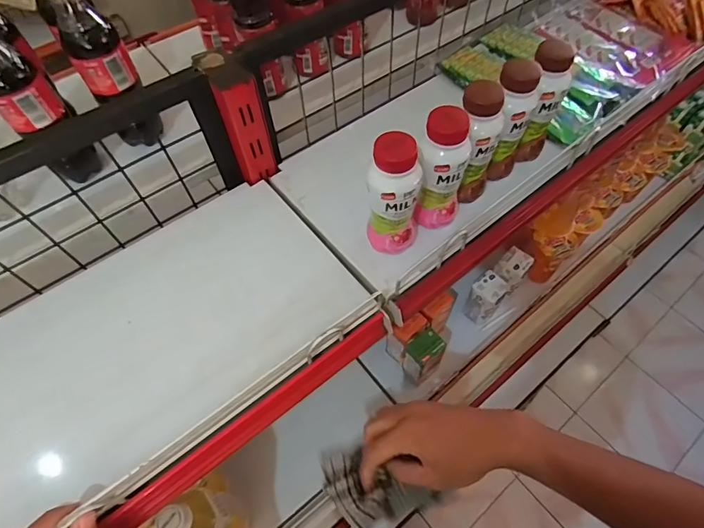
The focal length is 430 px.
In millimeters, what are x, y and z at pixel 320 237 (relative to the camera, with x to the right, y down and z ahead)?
(-38, -31, 506)

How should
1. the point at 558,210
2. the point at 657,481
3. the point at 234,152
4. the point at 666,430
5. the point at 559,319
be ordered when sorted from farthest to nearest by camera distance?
the point at 666,430, the point at 559,319, the point at 558,210, the point at 234,152, the point at 657,481

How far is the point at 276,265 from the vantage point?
1.637ft

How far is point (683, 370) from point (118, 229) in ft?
5.86

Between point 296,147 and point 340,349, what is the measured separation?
30.6 centimetres

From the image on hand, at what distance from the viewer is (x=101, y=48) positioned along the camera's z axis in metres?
0.47

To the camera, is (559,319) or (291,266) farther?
(559,319)

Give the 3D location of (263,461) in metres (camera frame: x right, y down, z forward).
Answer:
(-0.133, 0.295, 0.642)

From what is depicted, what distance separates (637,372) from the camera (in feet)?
4.70

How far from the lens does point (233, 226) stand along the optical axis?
51.9cm

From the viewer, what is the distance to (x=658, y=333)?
1524 mm

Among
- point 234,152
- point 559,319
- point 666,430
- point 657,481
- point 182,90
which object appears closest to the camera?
point 657,481

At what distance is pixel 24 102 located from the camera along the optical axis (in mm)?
448

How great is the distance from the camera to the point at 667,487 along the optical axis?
0.36m

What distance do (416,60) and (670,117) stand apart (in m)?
0.55

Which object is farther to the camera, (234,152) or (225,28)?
(225,28)

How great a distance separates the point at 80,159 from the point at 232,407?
38.7 cm

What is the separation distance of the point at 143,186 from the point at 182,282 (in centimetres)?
18.6

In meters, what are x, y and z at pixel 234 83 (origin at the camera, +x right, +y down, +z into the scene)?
(-0.120, -0.184, 0.439)

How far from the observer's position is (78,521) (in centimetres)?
32.4

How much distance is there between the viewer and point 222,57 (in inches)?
17.93

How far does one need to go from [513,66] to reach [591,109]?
0.24 metres

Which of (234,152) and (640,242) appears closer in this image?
(234,152)
